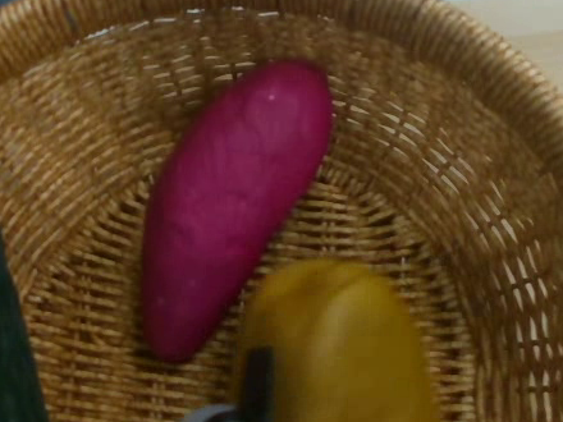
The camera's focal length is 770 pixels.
(1) What depth would a depth sensor at the camera report for the spot at 173,55?
Solution: 28.2 centimeters.
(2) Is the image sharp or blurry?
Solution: Somewhat blurry
(3) What is the distance between the camera and the magenta sweet potato @ 229,209?
Solution: 24.9 centimeters.
(4) Any idea how far the yellow fruit @ 347,368 is from the spot at 547,4?
Solution: 17.8 centimeters.
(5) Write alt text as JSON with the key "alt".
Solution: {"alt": "A magenta sweet potato-like item and a rounded yellow item in a woven basket"}
(6) What's the 3D distance the spot at 173,55 to the magenta sweet potato @ 229,209?
Solution: 6.8 centimeters.
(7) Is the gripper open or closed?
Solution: Can't tell from this view
